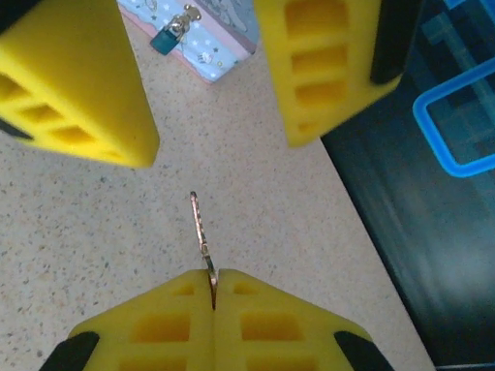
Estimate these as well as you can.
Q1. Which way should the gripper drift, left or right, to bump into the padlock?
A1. Left

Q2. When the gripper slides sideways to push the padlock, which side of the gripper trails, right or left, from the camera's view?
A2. Right

